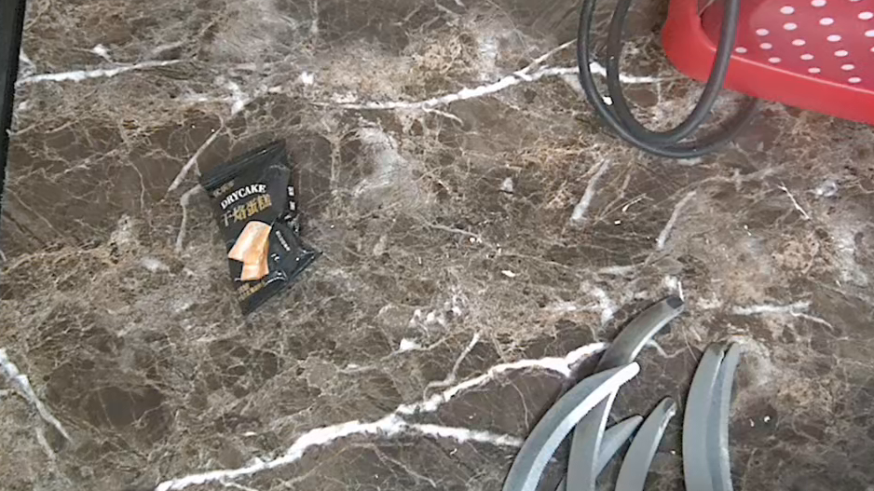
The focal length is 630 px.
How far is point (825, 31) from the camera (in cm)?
32.6
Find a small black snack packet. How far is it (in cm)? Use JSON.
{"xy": [247, 187], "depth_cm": 35.0}
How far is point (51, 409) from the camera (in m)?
0.336
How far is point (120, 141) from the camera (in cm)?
37.2
